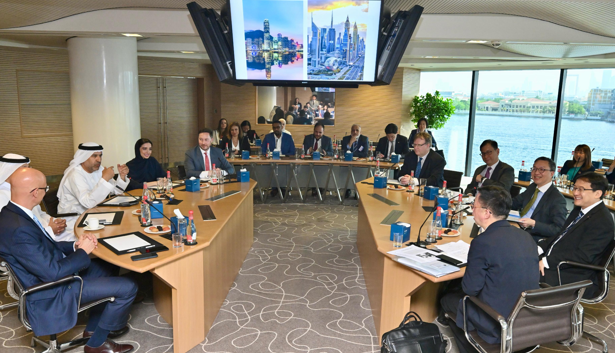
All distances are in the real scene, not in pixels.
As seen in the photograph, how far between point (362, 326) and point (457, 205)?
152cm

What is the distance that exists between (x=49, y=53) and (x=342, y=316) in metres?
9.08

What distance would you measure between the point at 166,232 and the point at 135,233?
0.24m

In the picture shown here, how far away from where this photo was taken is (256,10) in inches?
236

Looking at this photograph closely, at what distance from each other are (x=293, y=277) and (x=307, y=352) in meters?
1.50

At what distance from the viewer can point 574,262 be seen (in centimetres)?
342

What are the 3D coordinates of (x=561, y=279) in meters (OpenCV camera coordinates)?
(2.02, 0.82, 3.56)

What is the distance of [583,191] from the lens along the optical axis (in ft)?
11.8

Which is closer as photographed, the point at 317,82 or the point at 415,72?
the point at 317,82

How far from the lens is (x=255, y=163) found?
27.2ft

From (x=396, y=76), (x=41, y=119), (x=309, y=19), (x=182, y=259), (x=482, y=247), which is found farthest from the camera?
(x=396, y=76)

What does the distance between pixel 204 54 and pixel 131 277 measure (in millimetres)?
6334

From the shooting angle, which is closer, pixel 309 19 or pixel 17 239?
pixel 17 239

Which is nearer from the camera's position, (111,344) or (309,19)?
(111,344)

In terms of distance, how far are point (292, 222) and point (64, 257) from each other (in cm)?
420

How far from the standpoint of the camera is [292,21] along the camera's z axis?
6.10 meters

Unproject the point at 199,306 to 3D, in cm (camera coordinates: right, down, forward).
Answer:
(-84, 102, 353)

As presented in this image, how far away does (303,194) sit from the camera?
9271mm

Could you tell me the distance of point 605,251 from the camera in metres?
3.42

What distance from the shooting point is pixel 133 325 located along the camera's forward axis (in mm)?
3860

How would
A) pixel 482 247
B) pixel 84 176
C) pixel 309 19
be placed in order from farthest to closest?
pixel 309 19
pixel 84 176
pixel 482 247

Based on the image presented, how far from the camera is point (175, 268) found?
10.7ft

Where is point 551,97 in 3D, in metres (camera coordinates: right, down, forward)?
(5.83, -1.88, 10.76)
